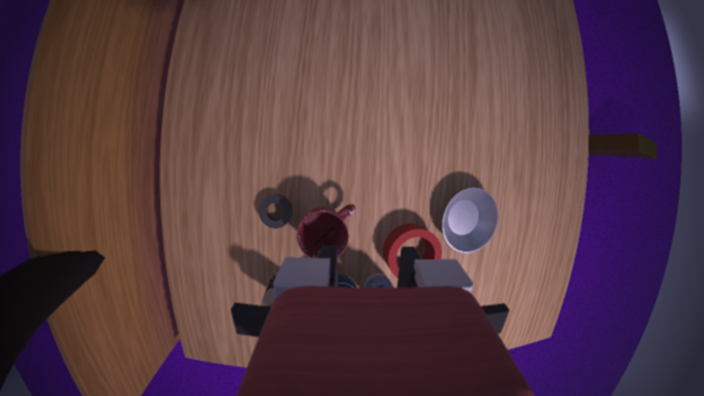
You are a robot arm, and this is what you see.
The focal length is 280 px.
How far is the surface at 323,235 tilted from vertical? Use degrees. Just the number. 90
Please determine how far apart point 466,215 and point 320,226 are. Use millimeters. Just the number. 296
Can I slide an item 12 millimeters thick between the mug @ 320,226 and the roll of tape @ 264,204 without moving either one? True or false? true
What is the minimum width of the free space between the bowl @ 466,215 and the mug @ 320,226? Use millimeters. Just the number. 167
